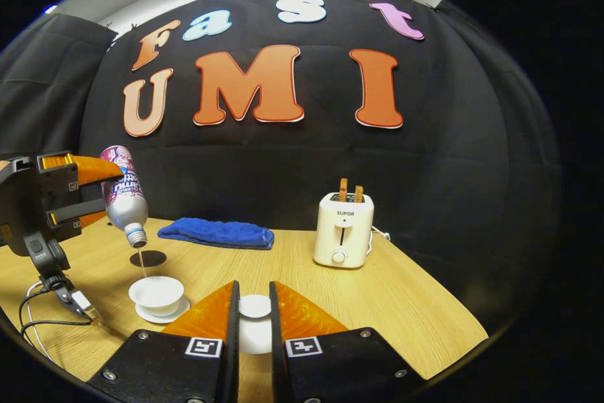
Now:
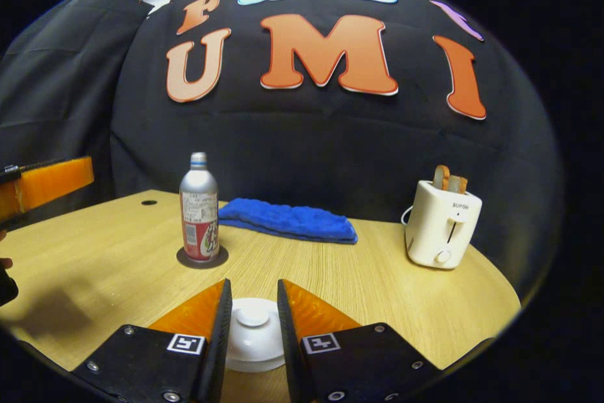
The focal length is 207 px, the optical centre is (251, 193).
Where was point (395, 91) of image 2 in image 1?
[301, 116]
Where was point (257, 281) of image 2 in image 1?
[181, 275]
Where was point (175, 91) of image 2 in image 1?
[130, 126]
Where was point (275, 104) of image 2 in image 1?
[205, 138]
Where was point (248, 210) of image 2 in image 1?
[186, 226]
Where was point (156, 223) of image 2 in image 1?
[117, 238]
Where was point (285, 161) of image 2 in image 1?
[215, 185]
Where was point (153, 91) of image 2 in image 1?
[112, 124]
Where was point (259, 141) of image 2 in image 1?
[194, 169]
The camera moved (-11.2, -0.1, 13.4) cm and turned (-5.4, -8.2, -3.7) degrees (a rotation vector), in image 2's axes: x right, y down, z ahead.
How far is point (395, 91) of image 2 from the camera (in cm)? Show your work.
Same point in image 1: (301, 116)
Lens distortion: too large to triangulate
Depth by eye ≈ 35.7 cm
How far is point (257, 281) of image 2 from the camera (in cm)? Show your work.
Same point in image 1: (181, 275)
Lens distortion: too large to triangulate
Depth by eye ≈ 29.2 cm
